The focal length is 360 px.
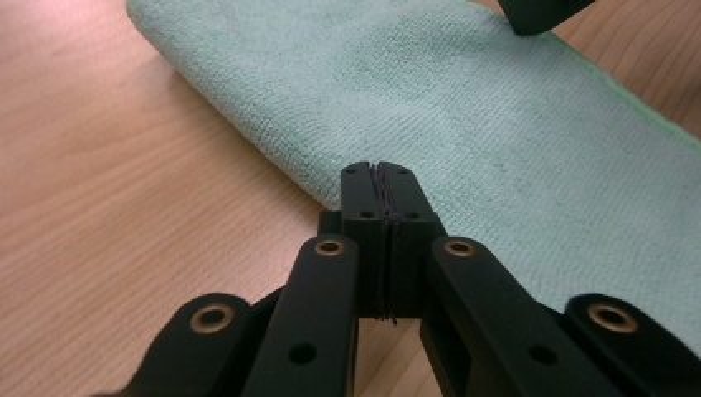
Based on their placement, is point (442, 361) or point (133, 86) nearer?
point (442, 361)

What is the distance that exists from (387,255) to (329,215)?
2.0cm

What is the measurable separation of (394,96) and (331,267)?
3.98 inches

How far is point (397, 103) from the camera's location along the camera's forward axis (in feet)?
0.485

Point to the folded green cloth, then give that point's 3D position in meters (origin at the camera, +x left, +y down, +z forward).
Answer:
(463, 116), at (-0.047, -0.034, 0.150)

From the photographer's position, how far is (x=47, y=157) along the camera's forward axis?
13.5 centimetres

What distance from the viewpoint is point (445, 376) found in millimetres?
70

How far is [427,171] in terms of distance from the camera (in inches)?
4.99

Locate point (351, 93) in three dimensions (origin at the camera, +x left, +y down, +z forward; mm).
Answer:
(0, -43, 146)

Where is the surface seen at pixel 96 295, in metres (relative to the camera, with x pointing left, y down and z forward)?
(0.080, 0.030, 0.112)

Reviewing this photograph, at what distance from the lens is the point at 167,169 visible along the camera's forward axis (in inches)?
5.37

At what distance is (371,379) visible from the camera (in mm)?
106

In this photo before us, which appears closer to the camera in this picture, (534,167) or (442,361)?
(442,361)

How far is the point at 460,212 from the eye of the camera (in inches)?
4.70

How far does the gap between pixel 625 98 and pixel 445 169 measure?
0.369 feet

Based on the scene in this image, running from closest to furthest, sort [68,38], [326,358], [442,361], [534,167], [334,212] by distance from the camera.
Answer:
[326,358] → [442,361] → [334,212] → [534,167] → [68,38]

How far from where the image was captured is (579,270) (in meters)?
0.113

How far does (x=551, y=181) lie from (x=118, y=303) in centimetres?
15.7
